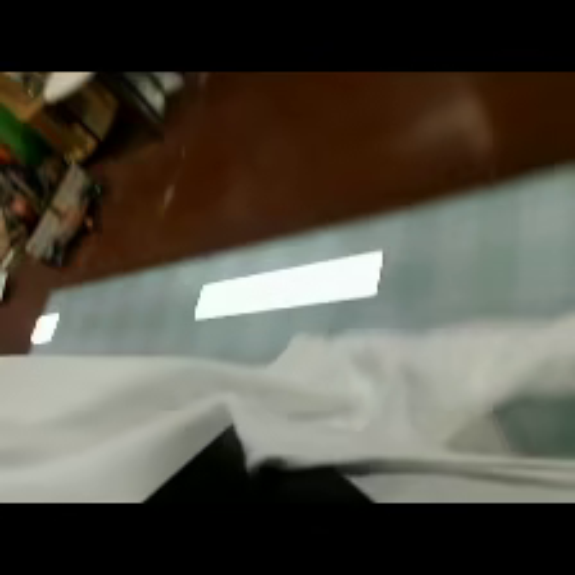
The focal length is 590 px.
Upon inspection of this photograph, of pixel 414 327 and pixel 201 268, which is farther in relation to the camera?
pixel 201 268

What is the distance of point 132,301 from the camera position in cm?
81.3

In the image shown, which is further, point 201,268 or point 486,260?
point 201,268

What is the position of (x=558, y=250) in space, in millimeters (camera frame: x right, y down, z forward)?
(247, -56, 473)

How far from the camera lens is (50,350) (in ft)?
2.947

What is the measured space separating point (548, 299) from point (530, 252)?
0.145ft

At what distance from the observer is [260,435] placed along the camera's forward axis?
7.15 inches

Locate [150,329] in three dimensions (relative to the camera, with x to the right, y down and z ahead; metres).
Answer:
(-0.129, 0.013, 0.766)

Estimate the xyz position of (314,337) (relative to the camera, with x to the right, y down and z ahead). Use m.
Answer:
(0.065, 0.018, 0.590)

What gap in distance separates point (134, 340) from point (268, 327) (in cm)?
22.0

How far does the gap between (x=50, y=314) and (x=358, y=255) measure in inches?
21.73

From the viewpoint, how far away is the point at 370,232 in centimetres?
59.7

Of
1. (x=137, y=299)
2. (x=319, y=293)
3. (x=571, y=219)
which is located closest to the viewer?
(x=571, y=219)

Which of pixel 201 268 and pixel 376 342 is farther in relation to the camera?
pixel 201 268

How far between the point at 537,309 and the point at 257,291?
302mm

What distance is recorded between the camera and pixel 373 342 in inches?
21.55

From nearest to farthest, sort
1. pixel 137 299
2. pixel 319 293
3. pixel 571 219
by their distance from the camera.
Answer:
pixel 571 219, pixel 319 293, pixel 137 299

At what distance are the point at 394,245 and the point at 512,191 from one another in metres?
0.114

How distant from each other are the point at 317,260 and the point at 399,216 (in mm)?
98

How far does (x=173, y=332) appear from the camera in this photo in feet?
2.417

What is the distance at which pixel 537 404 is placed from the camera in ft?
1.447

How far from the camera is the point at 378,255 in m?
0.586

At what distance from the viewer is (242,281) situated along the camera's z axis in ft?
2.287
